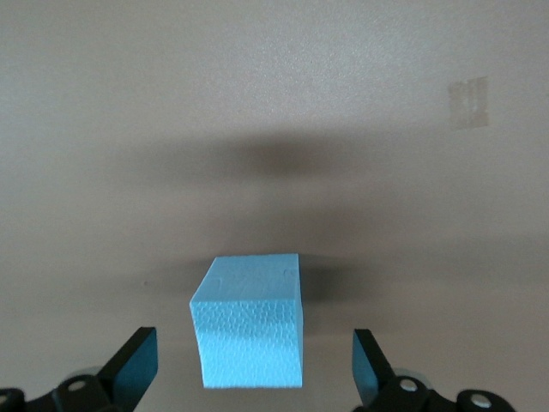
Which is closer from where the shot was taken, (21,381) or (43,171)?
(43,171)

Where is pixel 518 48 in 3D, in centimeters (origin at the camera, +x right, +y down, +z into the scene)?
(13.8, -9.2, 18.9)

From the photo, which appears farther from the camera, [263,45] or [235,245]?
[235,245]

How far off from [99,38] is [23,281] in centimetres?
19.5

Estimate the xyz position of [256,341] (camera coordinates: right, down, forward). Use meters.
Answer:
(-0.011, 0.074, 0.187)

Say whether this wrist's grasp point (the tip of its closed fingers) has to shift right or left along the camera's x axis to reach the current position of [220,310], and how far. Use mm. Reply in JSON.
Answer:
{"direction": "left", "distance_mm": 21}

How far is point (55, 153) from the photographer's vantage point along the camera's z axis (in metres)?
0.23

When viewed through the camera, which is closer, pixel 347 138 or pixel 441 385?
pixel 347 138

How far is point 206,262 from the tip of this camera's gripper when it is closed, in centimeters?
9.3

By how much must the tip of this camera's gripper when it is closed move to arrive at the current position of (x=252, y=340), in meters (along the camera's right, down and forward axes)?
(-0.003, 0.011, 0.022)

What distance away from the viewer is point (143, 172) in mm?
227

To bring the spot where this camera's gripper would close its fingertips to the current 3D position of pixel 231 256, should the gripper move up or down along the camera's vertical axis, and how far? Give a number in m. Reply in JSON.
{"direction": "up", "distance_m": 0.029}

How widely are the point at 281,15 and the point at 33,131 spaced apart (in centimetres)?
18.1

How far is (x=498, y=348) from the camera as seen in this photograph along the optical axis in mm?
249

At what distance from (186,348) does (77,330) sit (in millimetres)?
92

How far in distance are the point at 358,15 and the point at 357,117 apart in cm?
5.7

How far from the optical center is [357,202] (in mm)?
223

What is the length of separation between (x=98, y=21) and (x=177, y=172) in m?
0.10

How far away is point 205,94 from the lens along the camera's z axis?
20.9 cm

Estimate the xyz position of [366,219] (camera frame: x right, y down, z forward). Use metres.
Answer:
(0.061, 0.006, 0.226)

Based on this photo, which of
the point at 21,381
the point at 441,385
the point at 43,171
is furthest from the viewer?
the point at 21,381

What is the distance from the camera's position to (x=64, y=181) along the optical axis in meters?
0.23

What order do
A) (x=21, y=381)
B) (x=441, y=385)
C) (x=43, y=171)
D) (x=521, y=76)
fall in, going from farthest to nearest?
(x=21, y=381) → (x=441, y=385) → (x=43, y=171) → (x=521, y=76)

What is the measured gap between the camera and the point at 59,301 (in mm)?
264

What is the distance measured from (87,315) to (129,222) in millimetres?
93

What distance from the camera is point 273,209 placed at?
0.749ft

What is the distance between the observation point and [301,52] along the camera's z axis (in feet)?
0.65
